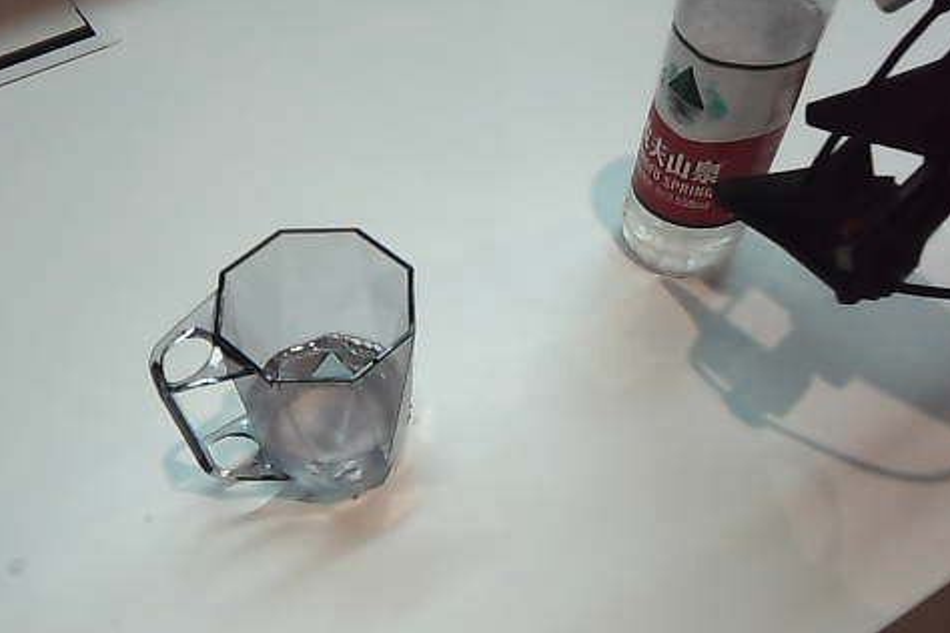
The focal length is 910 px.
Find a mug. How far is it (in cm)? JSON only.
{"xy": [307, 323], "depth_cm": 41.2}
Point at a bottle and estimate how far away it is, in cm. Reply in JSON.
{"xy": [752, 21], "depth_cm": 36.6}
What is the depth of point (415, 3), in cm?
61.8
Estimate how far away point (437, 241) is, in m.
0.50
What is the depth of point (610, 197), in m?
0.52
